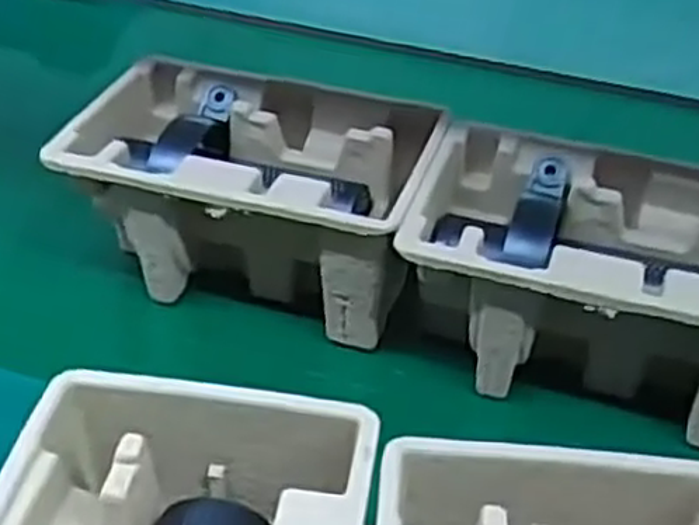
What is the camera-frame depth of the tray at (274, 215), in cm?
62.0
